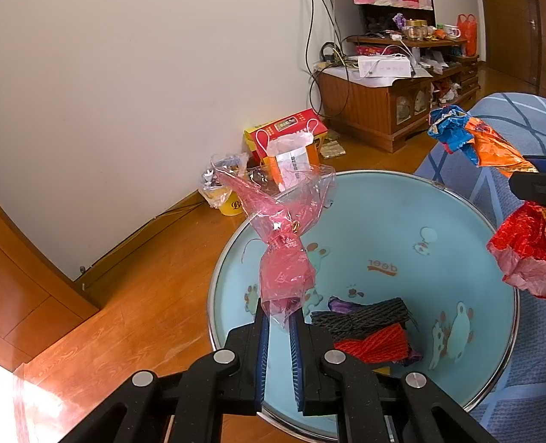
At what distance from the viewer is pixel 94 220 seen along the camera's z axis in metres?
1.06

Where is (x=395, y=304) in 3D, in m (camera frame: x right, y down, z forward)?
(0.155, 0.104, 0.296)

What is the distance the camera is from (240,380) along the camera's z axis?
6.8 cm

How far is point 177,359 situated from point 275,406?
0.81 m

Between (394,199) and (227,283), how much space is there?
0.550ft

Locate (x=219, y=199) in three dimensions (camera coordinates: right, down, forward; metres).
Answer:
(-0.226, -0.094, 1.096)

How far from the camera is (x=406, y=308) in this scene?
0.29 m

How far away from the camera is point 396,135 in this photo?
1.19 metres

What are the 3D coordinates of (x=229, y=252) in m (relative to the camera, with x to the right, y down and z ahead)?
(-0.034, 0.024, 0.203)

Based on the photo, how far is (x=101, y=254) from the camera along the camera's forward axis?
3.768 ft

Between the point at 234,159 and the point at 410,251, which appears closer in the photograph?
the point at 410,251

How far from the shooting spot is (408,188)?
216 mm

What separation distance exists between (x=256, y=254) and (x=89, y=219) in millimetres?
1183

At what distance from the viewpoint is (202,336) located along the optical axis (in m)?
0.82

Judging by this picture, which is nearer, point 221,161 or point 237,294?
point 237,294

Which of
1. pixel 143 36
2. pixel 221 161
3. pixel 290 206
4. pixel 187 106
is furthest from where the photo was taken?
pixel 221 161

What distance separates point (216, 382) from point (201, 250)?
1083mm

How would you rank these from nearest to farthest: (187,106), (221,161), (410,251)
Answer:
(410,251)
(187,106)
(221,161)

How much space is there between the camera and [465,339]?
0.547 feet

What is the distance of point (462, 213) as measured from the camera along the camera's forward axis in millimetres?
180

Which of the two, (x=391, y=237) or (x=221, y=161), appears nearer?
(x=391, y=237)

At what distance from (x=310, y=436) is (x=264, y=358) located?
6.4 cm

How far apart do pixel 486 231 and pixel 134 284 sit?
123.5cm
